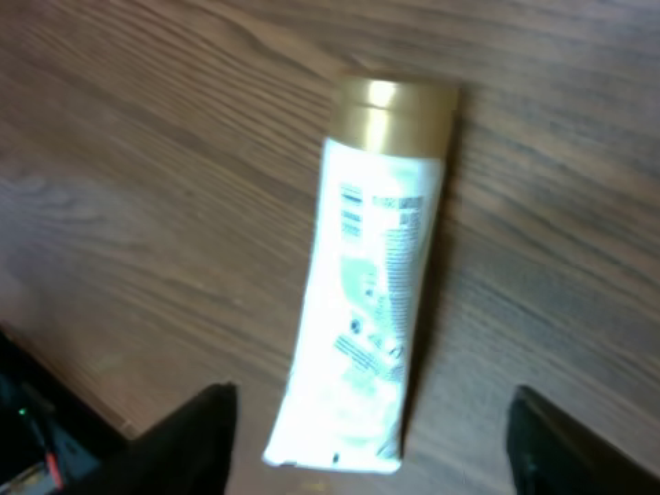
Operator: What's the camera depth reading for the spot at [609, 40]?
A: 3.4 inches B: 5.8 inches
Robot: B: 5.8 inches
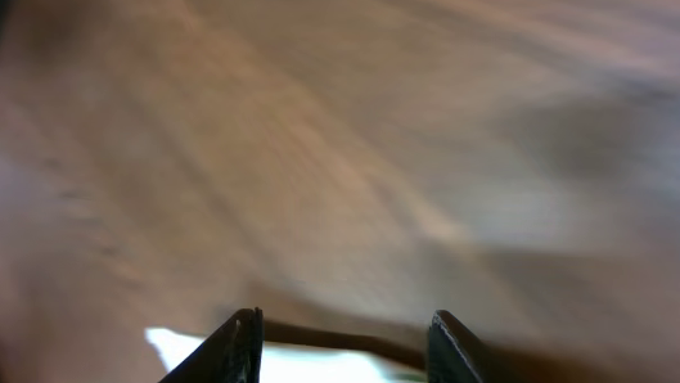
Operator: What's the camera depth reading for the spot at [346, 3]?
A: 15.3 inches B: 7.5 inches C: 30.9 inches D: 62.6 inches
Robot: B: 7.5 inches
